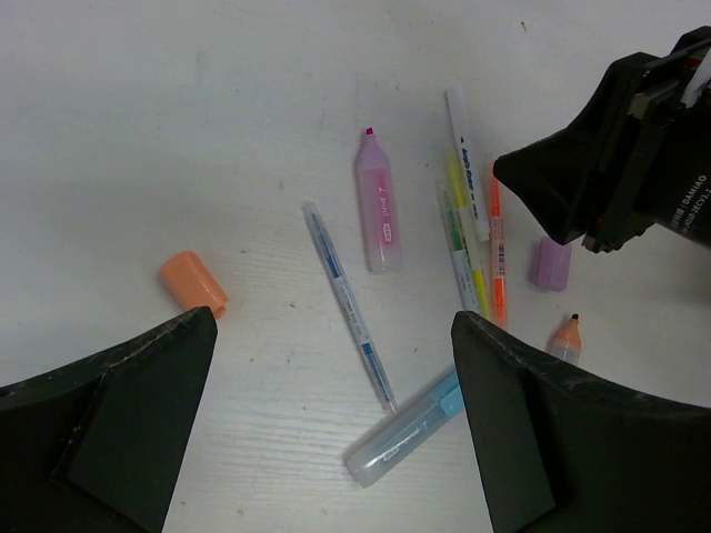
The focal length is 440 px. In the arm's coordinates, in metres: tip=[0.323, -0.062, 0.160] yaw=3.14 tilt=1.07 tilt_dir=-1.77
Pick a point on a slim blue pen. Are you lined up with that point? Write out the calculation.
Slim blue pen: pixel (350, 303)
Going straight down, the gripper lands at: (266, 327)
Gap right in the picture ≈ 0.055 m
Gap up in the picture ≈ 0.016 m
Picture right, in the arm's axes = (cos(yaw), sin(yaw)) = (cos(3.14), sin(3.14)) = (-1.000, 0.002)
Picture up, in the arm's axes = (-sin(yaw), cos(yaw)) = (-0.002, -1.000)
Move = gap right × picture right + gap up × picture up = 0.055 × (-1.000, 0.002) + 0.016 × (-0.002, -1.000) = (-0.055, -0.016) m
Goal = tip + move = (0.323, -0.062) + (-0.055, -0.016) = (0.268, -0.078) m
Length of the move = √((-0.055)² + (-0.016)²) = 0.057 m
Lined up (within 0.02 m)? 0.057 ≥ 0.02, so no
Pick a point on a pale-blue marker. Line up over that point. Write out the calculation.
Pale-blue marker: pixel (406, 428)
Going straight down, the gripper lands at: (266, 327)
Gap right in the picture ≈ 0.095 m
Gap up in the picture ≈ -0.068 m
Picture right, in the arm's axes = (cos(yaw), sin(yaw)) = (cos(3.14), sin(3.14)) = (-1.000, 0.002)
Picture up, in the arm's axes = (-sin(yaw), cos(yaw)) = (-0.002, -1.000)
Move = gap right × picture right + gap up × picture up = 0.095 × (-1.000, 0.002) + (-0.068) × (-0.002, -1.000) = (-0.095, 0.068) m
Goal = tip + move = (0.323, -0.062) + (-0.095, 0.068) = (0.228, 0.006) m
Length of the move = √((-0.095)² + 0.068²) = 0.117 m
Lined up already (within 0.02 m)? 0.117 ≥ 0.02, so no
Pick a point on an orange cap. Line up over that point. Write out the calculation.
Orange cap: pixel (193, 281)
Going straight down, the gripper lands at: (266, 327)
Gap right in the picture ≈ -0.046 m
Gap up in the picture ≈ 0.026 m
Picture right, in the arm's axes = (cos(yaw), sin(yaw)) = (cos(3.14), sin(3.14)) = (-1.000, 0.002)
Picture up, in the arm's axes = (-sin(yaw), cos(yaw)) = (-0.002, -1.000)
Move = gap right × picture right + gap up × picture up = -0.046 × (-1.000, 0.002) + 0.026 × (-0.002, -1.000) = (0.046, -0.026) m
Goal = tip + move = (0.323, -0.062) + (0.046, -0.026) = (0.369, -0.088) m
Length of the move = √(0.046² + (-0.026)²) = 0.053 m
Lined up already (within 0.02 m)? 0.053 ≥ 0.02, so no
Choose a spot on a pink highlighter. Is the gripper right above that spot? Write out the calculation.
Pink highlighter: pixel (374, 205)
Going straight down, the gripper lands at: (266, 327)
Gap right in the picture ≈ 0.069 m
Gap up in the picture ≈ 0.083 m
Picture right, in the arm's axes = (cos(yaw), sin(yaw)) = (cos(3.14), sin(3.14)) = (-1.000, 0.002)
Picture up, in the arm's axes = (-sin(yaw), cos(yaw)) = (-0.002, -1.000)
Move = gap right × picture right + gap up × picture up = 0.069 × (-1.000, 0.002) + 0.083 × (-0.002, -1.000) = (-0.069, -0.083) m
Goal = tip + move = (0.323, -0.062) + (-0.069, -0.083) = (0.254, -0.145) m
Length of the move = √((-0.069)² + (-0.083)²) = 0.108 m
Lined up (within 0.02 m)? 0.108 ≥ 0.02, so no
